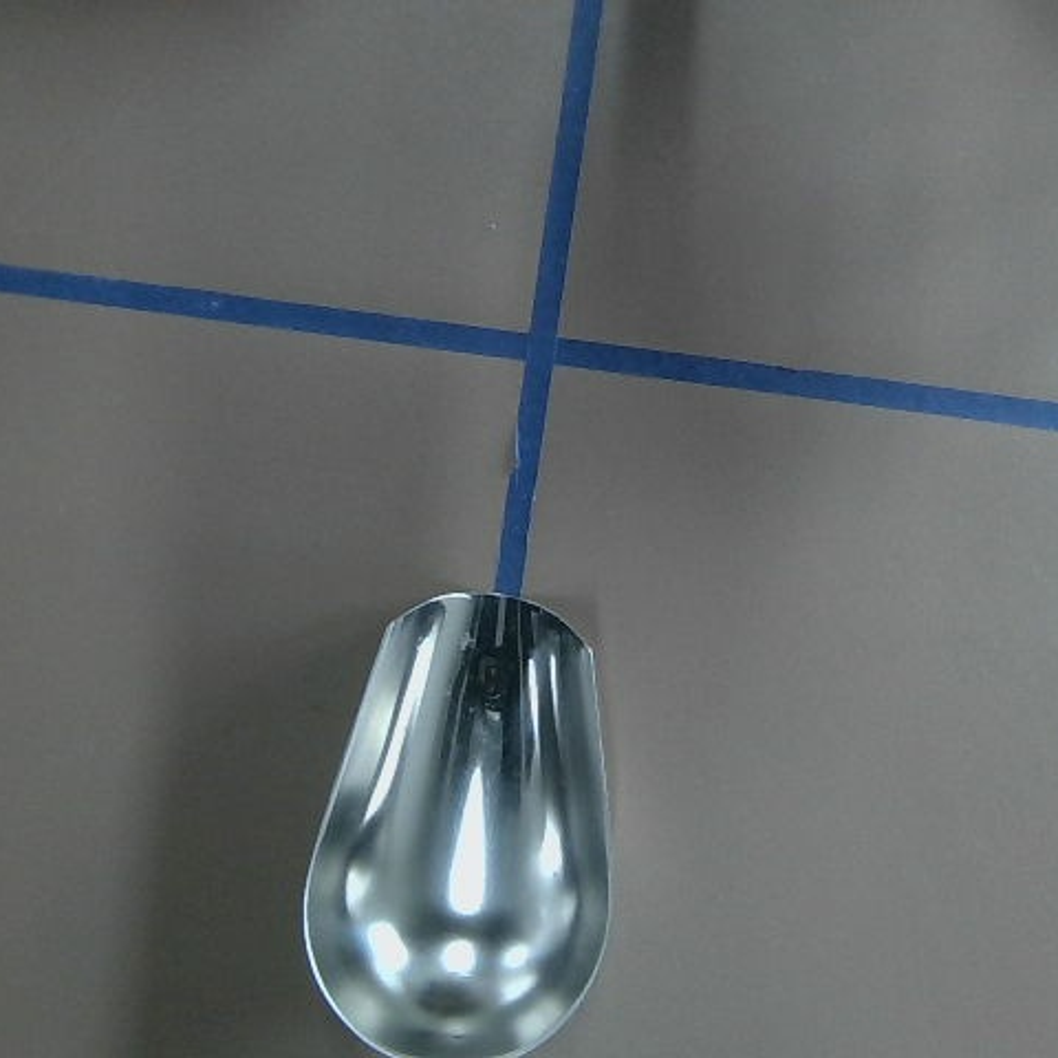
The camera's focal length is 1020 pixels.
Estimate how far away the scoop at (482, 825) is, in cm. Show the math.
Physical size ≈ 9.5 cm
Edges: (322, 825), (607, 825)
Apparent size = 607 - 322 = 285 px
Depth = focal length · physical size / apparent size = 1020 · 9.5 / 285 = 34.0 cm
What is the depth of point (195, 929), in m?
0.360
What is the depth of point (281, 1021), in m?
0.359
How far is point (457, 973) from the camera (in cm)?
33.4
